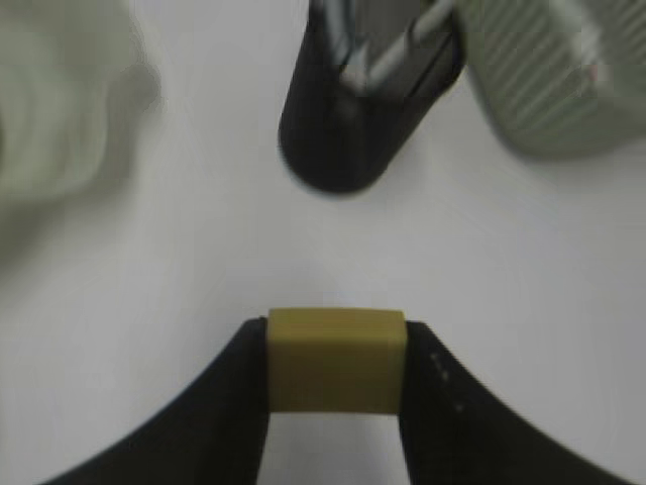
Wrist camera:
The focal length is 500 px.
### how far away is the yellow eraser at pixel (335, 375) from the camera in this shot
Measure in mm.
It's about 107 mm away.

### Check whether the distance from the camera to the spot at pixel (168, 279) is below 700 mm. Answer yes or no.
yes

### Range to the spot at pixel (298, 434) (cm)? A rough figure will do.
It's about 27 cm away.

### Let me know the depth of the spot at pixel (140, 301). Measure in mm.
That's 273 mm.

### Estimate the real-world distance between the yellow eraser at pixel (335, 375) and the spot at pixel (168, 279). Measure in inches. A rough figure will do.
Looks like 8 in.

